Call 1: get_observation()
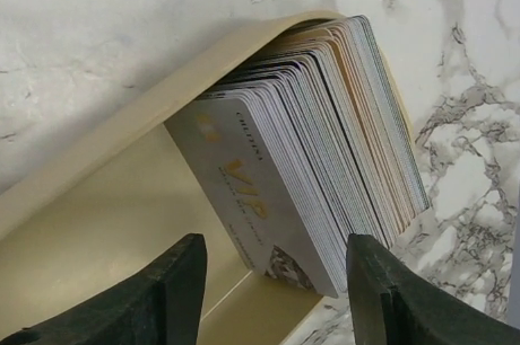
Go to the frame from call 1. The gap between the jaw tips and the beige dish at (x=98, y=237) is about 2.9 inches.
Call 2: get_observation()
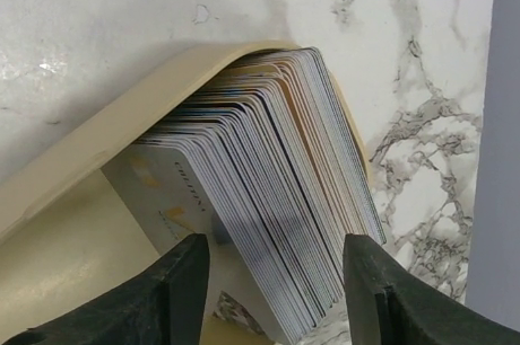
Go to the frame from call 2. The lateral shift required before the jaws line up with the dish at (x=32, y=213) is 2.4 inches left.
